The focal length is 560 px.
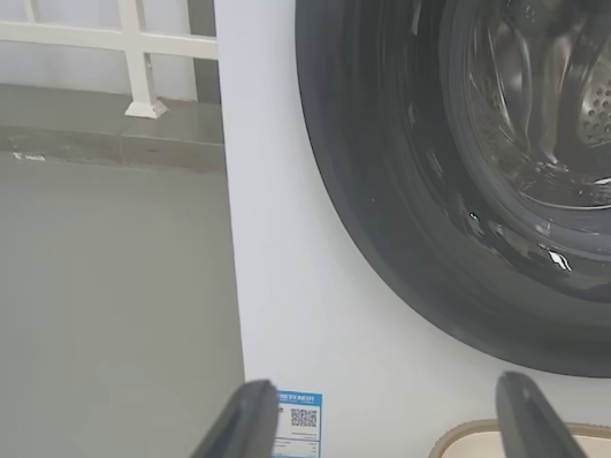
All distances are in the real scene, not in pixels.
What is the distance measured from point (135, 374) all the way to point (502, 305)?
0.508 meters

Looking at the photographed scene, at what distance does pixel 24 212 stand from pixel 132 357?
0.490 m

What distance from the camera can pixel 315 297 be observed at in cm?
48.3

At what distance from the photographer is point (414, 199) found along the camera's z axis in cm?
40.5

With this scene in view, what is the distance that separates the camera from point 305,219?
0.451 m

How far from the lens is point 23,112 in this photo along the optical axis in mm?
1376

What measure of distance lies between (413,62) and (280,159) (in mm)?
117

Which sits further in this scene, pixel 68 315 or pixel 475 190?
pixel 68 315

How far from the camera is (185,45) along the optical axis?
1294mm

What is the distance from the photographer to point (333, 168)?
1.313 ft

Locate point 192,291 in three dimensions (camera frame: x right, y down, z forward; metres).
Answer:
(-0.169, 0.100, 0.907)

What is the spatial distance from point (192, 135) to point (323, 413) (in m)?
0.862

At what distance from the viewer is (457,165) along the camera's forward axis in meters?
0.409

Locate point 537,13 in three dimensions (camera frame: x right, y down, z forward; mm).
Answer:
(160, -148, 396)

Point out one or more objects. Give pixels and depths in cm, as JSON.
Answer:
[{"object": "white railing", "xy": [14, 27], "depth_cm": 131.5}]

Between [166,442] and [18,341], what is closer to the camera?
[166,442]

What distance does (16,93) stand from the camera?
1477mm
